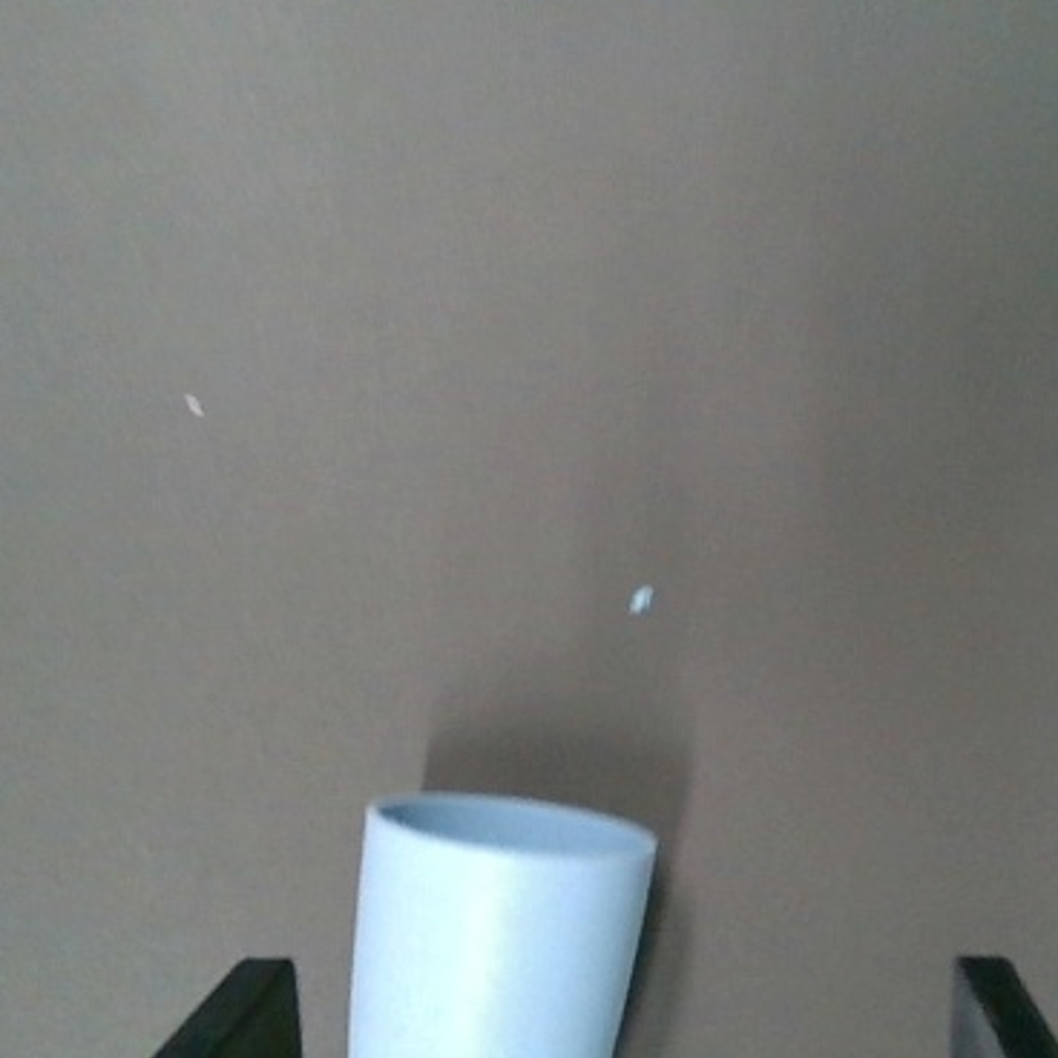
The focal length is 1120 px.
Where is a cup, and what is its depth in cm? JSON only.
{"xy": [495, 1033], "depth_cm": 26.3}
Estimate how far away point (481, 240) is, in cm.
36.4
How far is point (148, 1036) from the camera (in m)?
0.321
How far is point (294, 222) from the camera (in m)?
0.356
